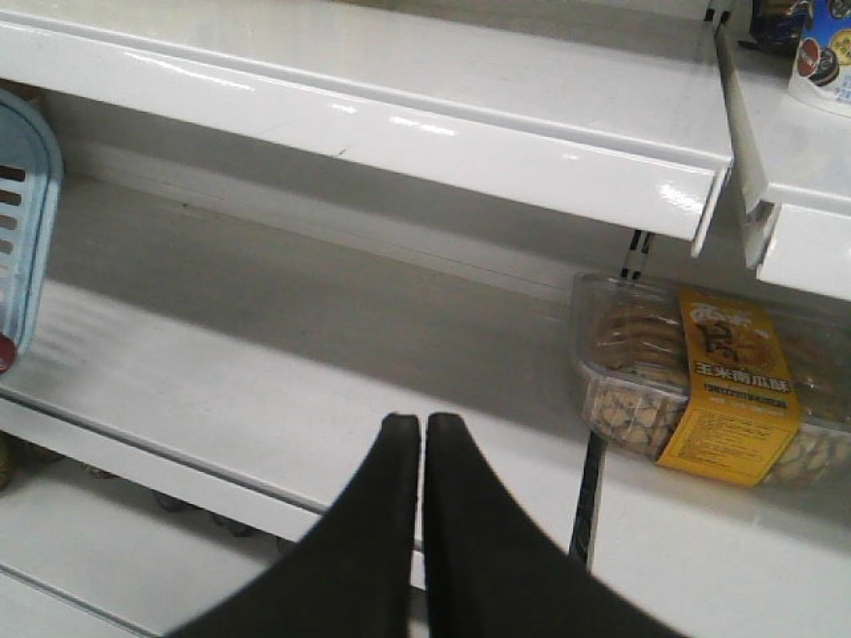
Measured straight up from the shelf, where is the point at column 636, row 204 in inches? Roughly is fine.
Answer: 11 inches
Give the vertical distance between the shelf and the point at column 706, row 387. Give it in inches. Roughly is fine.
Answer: 4 inches
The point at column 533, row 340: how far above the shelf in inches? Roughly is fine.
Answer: 0 inches
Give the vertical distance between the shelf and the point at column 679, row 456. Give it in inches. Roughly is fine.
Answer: 1 inch
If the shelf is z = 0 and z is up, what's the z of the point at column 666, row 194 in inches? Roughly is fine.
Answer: 11 inches
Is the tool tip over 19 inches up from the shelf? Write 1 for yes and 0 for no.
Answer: 0
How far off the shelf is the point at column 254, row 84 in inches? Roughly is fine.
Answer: 12 inches
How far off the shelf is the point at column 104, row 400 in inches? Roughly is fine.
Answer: 0 inches
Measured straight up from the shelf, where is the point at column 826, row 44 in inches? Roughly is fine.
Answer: 13 inches
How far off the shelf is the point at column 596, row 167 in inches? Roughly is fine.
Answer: 11 inches
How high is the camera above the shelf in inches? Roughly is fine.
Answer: 15 inches
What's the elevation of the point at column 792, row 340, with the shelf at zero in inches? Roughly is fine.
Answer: 3 inches
